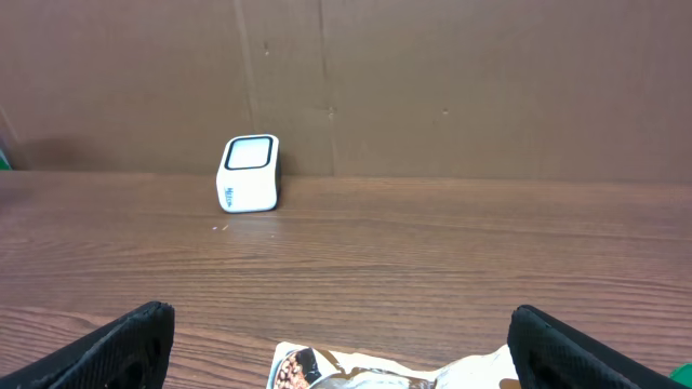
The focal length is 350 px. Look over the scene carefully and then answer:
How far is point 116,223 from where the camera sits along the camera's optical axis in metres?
0.544

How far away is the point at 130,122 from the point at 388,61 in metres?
0.534

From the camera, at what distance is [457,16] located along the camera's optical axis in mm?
497

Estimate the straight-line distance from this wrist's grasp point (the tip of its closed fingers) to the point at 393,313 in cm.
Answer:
26.2

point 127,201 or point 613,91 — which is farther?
point 127,201

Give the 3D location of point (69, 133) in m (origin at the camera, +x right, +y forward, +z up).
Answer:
(-0.599, 0.761, 0.130)

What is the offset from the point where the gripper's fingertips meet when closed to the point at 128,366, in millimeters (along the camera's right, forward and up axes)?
(-48, -17, -4)

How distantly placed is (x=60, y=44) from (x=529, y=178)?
895 millimetres

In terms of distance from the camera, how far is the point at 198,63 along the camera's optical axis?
61.7 cm

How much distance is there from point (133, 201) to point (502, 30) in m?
0.656

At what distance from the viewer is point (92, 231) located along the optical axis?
524 millimetres

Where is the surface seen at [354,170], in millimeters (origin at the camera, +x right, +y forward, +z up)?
(21, 641, 41)

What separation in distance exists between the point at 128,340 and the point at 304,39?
1.827ft

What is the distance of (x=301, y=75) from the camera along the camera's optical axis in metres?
0.585

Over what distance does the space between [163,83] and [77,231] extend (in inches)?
11.80

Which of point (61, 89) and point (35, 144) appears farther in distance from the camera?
point (35, 144)

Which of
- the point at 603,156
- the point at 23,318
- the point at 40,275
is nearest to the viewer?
the point at 23,318

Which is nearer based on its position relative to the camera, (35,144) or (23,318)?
(23,318)

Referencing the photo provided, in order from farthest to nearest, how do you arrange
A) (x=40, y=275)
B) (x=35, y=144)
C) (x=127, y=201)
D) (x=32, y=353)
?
(x=35, y=144), (x=127, y=201), (x=40, y=275), (x=32, y=353)

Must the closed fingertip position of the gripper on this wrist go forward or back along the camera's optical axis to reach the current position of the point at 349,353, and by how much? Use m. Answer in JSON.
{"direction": "forward", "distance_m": 0.207}

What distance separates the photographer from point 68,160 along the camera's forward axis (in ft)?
2.613

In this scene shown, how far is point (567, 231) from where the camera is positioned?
44.1cm

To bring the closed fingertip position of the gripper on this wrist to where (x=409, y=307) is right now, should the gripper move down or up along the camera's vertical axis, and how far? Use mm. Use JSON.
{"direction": "down", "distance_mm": 78}

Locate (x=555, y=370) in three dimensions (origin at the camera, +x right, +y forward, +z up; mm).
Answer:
(46, 75, -38)

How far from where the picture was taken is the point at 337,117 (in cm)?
60.4

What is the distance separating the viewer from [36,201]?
0.640 m

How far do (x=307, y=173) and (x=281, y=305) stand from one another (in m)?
0.343
